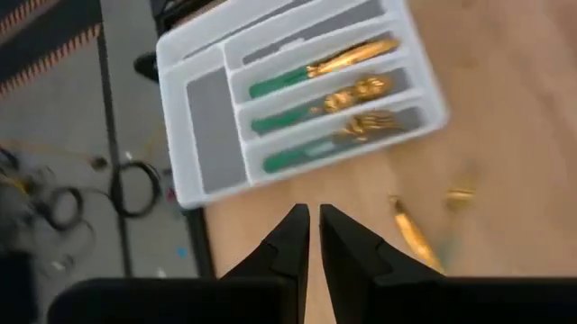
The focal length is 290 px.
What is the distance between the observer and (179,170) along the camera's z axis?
17.86 inches

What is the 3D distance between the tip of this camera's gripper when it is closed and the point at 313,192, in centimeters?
30.9

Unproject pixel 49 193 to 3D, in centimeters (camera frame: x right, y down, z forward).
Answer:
(-160.9, 18.7, 192.3)

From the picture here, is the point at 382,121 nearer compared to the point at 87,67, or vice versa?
the point at 382,121

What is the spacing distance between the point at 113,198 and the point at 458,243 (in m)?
1.443

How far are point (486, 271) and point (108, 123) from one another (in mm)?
2041

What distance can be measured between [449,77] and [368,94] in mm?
103

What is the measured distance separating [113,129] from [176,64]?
1.575m

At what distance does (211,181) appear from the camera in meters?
0.469

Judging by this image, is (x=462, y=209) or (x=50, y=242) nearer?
(x=462, y=209)

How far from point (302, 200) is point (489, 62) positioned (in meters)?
0.297

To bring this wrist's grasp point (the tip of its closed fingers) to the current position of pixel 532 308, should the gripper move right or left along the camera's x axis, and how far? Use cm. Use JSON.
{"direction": "right", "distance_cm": 2.0}

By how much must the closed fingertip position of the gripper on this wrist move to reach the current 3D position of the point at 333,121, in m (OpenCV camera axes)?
(0.046, -0.077, 0.281)

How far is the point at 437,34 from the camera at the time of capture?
0.385 meters

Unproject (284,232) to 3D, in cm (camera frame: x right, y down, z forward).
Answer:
(-0.2, 1.8, 7.8)

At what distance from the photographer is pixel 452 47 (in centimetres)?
37.6

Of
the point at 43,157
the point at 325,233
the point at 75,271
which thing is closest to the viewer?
the point at 325,233

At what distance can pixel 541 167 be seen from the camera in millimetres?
327

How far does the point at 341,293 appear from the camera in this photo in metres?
0.079

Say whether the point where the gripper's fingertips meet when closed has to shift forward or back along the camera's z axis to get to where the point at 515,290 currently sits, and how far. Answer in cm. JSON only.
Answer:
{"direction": "back", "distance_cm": 7.5}

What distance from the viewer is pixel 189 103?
1.666 ft

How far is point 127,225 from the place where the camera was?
164.6 cm

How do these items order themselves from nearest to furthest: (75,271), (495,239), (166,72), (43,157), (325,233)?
(325,233) < (495,239) < (166,72) < (75,271) < (43,157)

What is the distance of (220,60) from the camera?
49.0 cm

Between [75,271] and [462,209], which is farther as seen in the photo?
[75,271]

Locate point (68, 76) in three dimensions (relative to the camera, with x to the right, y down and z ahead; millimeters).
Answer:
(-1549, -614, 2010)

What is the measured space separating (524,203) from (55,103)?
8.534ft
